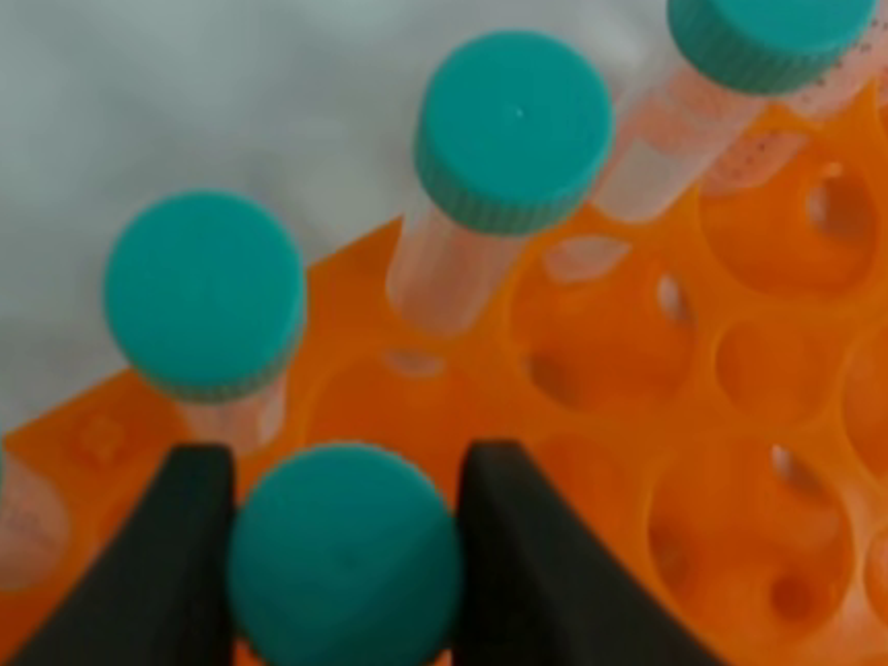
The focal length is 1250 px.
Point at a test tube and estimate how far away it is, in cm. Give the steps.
Pixel: (345, 568)
Edge pixels: (227, 572), (462, 572)
Apparent size = 462 - 227 = 235 px
Actual size: about 2.0 cm
Distance from the camera = focal length * actual size / apparent size = 1250 * 2.0 / 235 = 10.6 cm
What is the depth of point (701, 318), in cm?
18.9
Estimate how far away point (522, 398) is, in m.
0.183
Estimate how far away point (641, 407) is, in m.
0.186
